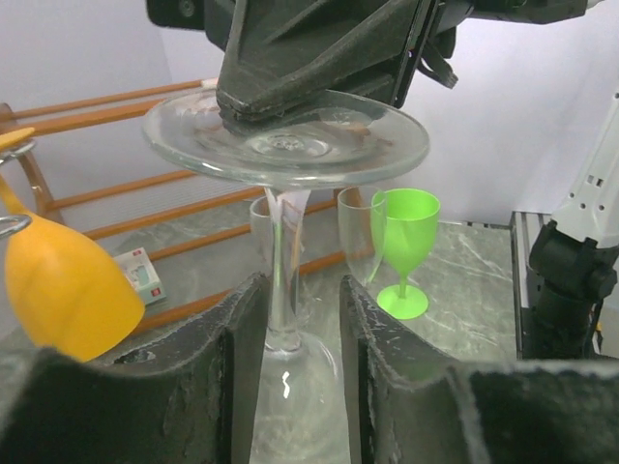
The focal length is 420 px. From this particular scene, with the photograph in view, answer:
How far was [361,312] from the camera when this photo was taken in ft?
0.35

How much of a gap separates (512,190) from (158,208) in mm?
619

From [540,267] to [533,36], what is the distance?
0.37 m

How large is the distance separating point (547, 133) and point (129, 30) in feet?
2.50

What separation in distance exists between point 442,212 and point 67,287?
0.70m

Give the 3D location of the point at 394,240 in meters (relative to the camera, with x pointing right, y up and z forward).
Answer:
(0.105, -0.010, 0.514)

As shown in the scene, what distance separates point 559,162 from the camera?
70.8 centimetres

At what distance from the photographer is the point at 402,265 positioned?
21.35 inches

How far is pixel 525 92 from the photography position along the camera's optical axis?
66.6 centimetres

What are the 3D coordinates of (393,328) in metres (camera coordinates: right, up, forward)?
(0.019, -0.022, 0.096)

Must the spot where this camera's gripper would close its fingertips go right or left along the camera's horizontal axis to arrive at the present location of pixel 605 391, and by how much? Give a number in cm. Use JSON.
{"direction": "right", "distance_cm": 2.5}

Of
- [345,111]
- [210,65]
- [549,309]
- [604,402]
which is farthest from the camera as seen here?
[210,65]

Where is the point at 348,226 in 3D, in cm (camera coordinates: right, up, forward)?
(4.9, 0.7, 51.5)

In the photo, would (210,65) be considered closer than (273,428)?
No

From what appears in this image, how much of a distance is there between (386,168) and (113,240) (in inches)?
29.22

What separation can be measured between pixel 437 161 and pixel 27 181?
2.226 ft

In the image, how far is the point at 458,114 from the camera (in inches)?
28.40

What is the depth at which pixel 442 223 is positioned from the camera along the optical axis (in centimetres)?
77.9

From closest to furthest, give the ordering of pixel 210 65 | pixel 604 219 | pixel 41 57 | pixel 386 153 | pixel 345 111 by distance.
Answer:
pixel 386 153 → pixel 345 111 → pixel 604 219 → pixel 41 57 → pixel 210 65

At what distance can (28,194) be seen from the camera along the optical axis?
62.6cm

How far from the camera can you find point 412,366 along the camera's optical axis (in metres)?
0.07

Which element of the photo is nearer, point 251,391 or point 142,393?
point 142,393

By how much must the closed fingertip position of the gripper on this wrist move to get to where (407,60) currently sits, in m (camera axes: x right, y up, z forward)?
(0.041, 0.086, 0.015)

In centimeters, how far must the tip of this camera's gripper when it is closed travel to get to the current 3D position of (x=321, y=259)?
53.4

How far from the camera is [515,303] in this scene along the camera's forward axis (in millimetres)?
590

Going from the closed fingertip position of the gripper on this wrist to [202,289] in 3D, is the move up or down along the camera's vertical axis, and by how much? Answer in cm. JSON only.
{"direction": "down", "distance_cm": 7.4}

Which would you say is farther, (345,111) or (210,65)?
(210,65)
